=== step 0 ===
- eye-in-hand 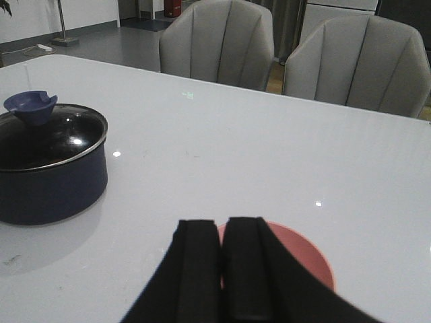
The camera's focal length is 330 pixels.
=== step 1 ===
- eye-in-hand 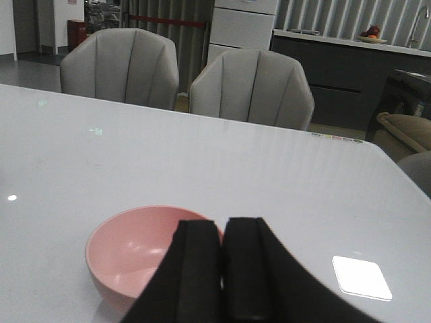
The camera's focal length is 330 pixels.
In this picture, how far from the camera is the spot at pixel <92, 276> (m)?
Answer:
0.281
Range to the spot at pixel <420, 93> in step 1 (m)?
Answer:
1.729
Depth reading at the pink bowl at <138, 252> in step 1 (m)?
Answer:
0.371
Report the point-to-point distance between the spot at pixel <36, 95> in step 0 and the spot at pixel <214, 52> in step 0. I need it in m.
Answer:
1.074
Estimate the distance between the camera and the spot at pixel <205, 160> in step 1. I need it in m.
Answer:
0.658
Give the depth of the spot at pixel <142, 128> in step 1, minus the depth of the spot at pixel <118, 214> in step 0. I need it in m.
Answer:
0.330
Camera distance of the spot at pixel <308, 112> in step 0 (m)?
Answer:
0.802
